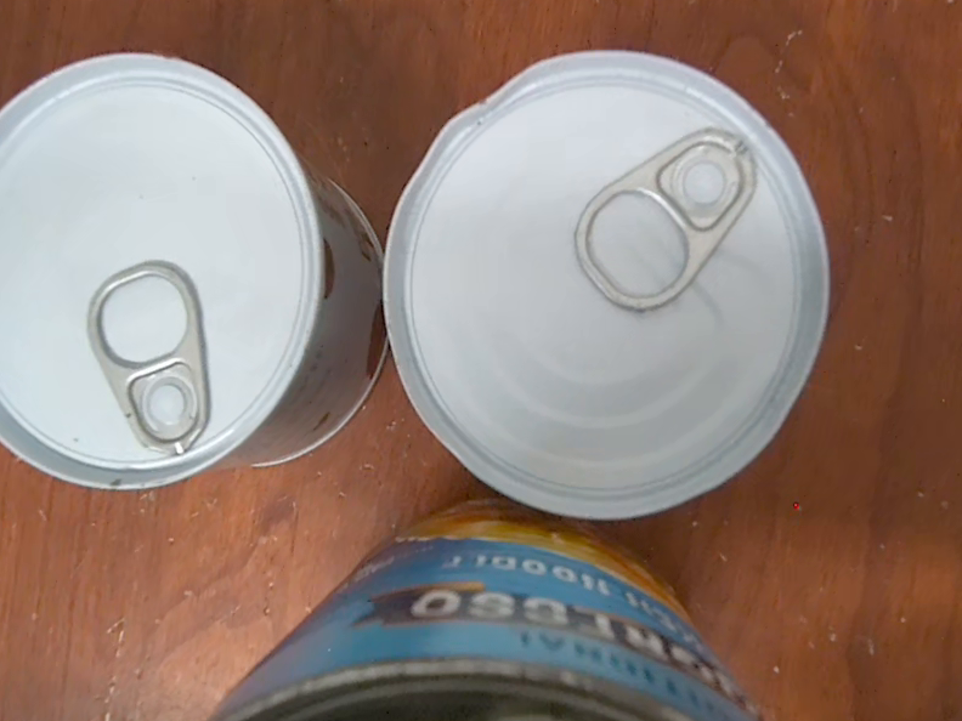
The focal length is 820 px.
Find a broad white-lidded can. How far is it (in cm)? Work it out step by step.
Pixel: (158, 274)
Opposite edges: (115, 55), (194, 473)
Span in the image = sqrt((194 - 115)**2 + (473 - 55)**2) = 425 px
Real span ~ 7.3 cm
Depth = focal length * real span / span in the image = 820 * 7.3 / 425 = 14.1 cm
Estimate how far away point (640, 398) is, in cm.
14.0
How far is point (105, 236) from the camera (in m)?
0.153
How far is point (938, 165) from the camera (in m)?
0.192
